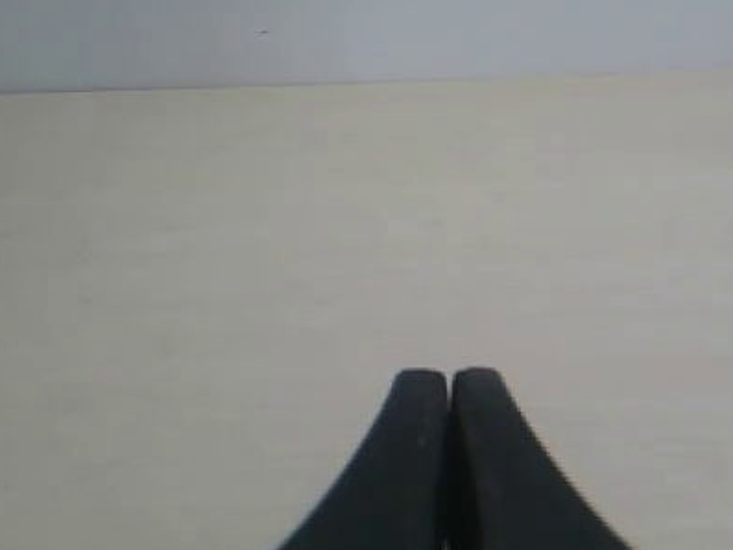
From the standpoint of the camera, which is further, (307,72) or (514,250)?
(307,72)

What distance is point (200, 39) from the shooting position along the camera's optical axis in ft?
2.16

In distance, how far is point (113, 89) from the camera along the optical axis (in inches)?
27.13

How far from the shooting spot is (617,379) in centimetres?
39.9

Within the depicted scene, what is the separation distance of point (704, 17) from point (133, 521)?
1.660 feet

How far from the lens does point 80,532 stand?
36.0 cm

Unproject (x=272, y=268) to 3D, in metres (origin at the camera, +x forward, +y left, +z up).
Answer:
(0.485, 0.049, 0.004)

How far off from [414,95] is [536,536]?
591 mm

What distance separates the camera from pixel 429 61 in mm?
662

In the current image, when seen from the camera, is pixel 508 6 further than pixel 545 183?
Yes

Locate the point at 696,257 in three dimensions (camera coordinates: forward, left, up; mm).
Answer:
(467, -173, 9)

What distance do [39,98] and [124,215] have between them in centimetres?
19.8

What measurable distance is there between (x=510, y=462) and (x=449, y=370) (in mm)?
322

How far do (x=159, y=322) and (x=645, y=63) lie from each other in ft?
1.33

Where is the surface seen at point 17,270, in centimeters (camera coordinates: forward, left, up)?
(50.3, 18.3, 0.4)

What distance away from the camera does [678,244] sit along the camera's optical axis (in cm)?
47.7

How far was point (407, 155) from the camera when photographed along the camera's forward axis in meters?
0.58

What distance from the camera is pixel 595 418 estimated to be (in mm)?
381

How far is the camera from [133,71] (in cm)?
67.9

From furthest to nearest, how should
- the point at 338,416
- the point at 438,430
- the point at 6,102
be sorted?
the point at 6,102, the point at 338,416, the point at 438,430

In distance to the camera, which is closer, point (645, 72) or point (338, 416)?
point (338, 416)

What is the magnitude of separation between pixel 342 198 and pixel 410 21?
0.581ft

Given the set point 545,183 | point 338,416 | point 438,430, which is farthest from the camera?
point 545,183
